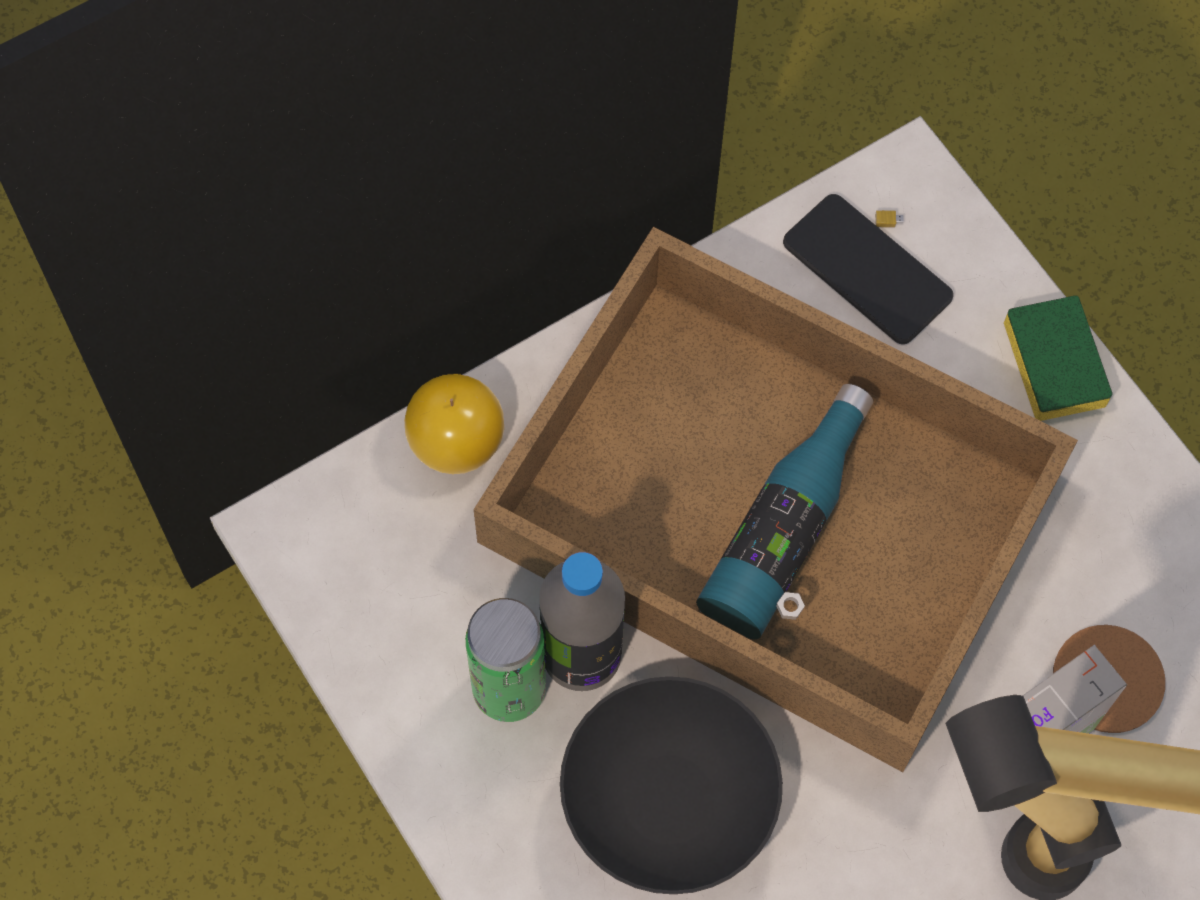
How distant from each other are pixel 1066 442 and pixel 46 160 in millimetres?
876

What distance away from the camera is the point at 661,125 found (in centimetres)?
247.7

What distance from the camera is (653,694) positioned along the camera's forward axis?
5.942ft

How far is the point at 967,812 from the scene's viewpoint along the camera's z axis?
1.815 meters

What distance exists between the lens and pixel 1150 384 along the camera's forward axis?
2908 mm

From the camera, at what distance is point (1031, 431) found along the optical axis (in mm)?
1866

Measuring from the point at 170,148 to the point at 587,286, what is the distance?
829 mm

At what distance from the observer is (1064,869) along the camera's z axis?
175.3 cm

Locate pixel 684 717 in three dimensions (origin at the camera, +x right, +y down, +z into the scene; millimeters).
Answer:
(68, 215, 1823)

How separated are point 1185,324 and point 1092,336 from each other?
1.043 metres

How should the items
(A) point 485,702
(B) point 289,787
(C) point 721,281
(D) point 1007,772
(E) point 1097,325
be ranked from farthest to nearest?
(E) point 1097,325 → (B) point 289,787 → (C) point 721,281 → (A) point 485,702 → (D) point 1007,772

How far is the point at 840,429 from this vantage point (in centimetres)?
189.4

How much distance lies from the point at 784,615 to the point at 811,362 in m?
0.253

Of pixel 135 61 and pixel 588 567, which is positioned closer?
pixel 588 567

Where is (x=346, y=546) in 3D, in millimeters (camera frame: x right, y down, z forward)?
(-213, 81, 1900)

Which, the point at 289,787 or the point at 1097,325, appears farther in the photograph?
the point at 1097,325

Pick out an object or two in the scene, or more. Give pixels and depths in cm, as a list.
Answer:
- jar (506, 659): 171.0 cm
- sponge (1057, 358): 194.7 cm

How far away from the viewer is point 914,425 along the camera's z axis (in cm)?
194.6
